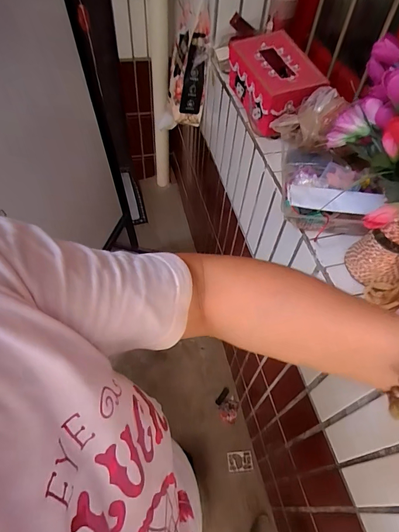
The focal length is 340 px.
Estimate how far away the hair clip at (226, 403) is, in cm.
128.6
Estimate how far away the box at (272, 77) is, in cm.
76.4
